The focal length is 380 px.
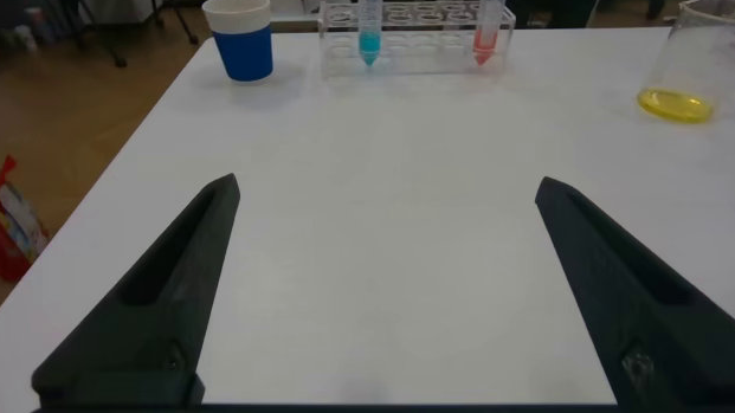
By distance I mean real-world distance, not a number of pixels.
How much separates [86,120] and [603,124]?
214.0 centimetres

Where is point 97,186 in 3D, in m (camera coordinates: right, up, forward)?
(-0.248, 0.019, 0.342)

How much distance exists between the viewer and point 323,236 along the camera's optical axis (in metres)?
0.300

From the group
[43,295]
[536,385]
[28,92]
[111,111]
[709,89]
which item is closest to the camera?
[536,385]

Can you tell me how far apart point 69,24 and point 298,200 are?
2.978 m

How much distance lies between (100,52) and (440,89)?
9.049 feet

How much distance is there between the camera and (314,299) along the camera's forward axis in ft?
0.851

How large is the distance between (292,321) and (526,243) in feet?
0.601

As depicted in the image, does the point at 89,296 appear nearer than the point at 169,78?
Yes

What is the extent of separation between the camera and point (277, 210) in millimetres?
321

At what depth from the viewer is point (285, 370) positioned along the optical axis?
0.738ft

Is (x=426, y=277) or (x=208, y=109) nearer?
(x=426, y=277)

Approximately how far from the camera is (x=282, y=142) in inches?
15.39

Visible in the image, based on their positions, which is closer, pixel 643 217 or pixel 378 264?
pixel 378 264

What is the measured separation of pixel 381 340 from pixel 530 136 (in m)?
0.277

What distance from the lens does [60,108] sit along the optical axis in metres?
1.877

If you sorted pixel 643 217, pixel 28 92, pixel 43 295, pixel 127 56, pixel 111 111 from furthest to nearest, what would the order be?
pixel 127 56, pixel 28 92, pixel 111 111, pixel 643 217, pixel 43 295

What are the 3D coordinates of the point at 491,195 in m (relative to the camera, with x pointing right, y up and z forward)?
(0.108, 0.009, 0.335)

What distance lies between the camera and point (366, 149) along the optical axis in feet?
1.256

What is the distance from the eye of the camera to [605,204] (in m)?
0.328

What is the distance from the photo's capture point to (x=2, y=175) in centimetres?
98.5

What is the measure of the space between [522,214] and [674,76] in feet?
0.810

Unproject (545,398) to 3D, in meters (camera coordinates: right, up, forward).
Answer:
(0.100, -0.108, 0.216)
